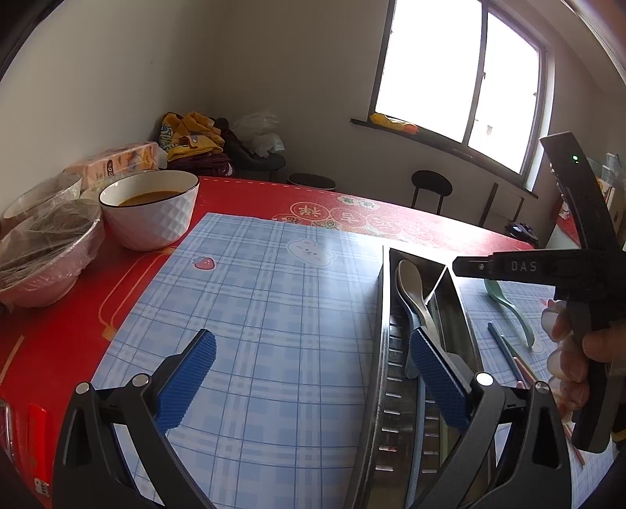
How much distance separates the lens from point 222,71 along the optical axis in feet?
2.903

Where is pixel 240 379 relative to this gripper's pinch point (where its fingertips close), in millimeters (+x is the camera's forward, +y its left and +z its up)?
(28, 52, -53)

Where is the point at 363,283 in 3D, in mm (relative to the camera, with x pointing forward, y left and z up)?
(282, -63, -27)

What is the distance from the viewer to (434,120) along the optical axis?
1.147 meters

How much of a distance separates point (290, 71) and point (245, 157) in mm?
554

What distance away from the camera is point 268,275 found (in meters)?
0.266

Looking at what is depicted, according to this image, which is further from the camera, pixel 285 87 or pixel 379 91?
pixel 379 91

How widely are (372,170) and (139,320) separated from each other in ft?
4.106

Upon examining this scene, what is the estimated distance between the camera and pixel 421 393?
0.163 metres

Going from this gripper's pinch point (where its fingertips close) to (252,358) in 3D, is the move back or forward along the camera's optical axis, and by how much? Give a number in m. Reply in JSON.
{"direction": "forward", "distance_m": 0.045}

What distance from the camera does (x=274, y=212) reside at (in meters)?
0.409

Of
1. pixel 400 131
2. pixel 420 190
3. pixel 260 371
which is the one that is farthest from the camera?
pixel 420 190

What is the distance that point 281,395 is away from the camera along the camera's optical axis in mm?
154

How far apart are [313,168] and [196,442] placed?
48.75 inches

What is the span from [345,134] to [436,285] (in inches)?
41.77

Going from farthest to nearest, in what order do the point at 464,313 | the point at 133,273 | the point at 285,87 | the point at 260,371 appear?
the point at 285,87 → the point at 133,273 → the point at 464,313 → the point at 260,371

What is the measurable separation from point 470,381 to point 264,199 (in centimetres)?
44.6

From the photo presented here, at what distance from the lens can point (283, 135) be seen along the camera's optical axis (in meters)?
1.095

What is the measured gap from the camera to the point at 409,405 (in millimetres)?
155

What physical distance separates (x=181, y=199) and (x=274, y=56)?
112.5cm

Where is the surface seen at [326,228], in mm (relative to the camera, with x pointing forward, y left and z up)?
(389, -26, 52)

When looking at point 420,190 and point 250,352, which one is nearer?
point 250,352

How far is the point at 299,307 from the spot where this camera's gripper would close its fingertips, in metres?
0.104

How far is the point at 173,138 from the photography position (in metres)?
0.660

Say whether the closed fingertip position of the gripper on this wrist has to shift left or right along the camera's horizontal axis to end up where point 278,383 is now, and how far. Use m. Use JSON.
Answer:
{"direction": "left", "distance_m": 0.024}

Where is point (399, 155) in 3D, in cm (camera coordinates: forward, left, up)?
(114.9, -47.4, 56.4)
